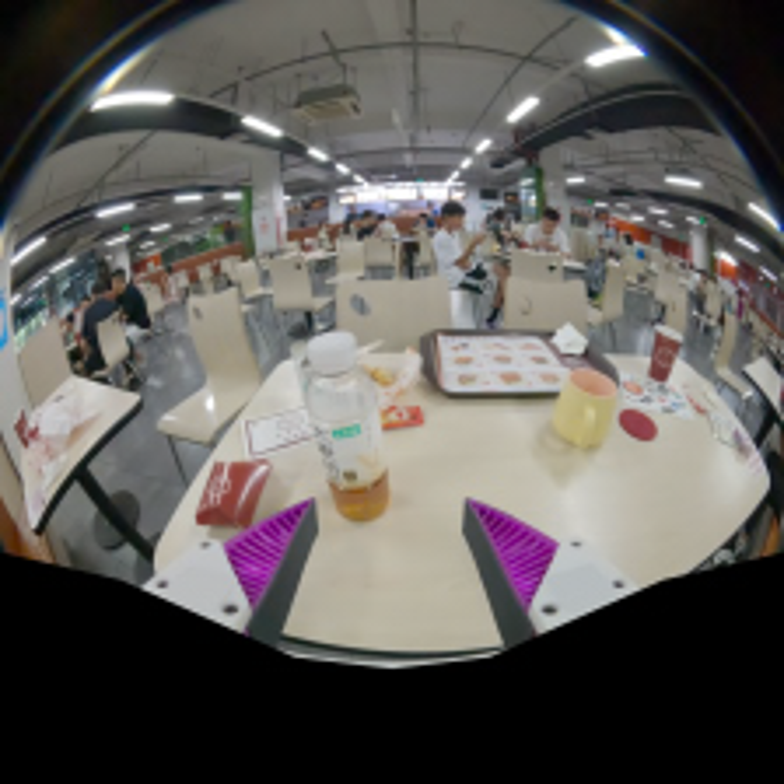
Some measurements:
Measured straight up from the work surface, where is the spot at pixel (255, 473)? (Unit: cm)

3.9 cm.

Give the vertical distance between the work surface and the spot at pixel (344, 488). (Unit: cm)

6.1 cm.

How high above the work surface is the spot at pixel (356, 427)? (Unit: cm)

13.7 cm.

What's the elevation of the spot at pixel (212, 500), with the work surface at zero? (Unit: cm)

4.6 cm.

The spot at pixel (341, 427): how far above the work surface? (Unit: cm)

14.0 cm.

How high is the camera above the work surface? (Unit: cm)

29.7 cm.

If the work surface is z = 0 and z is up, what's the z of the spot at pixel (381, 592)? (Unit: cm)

0.0 cm.

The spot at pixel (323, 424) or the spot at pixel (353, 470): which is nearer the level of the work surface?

The spot at pixel (353, 470).

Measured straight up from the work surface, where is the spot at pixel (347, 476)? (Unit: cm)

8.1 cm.

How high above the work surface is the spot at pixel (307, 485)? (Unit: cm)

0.0 cm.

